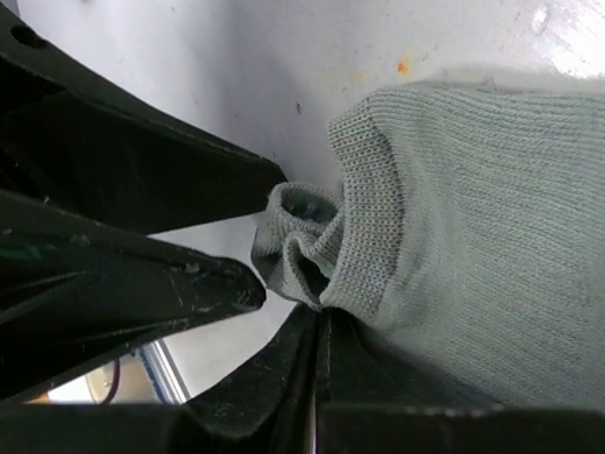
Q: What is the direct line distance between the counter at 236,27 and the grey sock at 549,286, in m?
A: 0.116 m.
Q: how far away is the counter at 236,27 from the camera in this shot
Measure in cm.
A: 15.8 cm.
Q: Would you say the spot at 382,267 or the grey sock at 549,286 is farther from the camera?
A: The spot at 382,267.
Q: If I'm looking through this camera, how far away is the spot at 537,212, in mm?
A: 81 mm.
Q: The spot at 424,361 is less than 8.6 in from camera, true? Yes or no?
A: Yes.
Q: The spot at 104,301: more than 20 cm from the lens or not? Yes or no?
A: No.
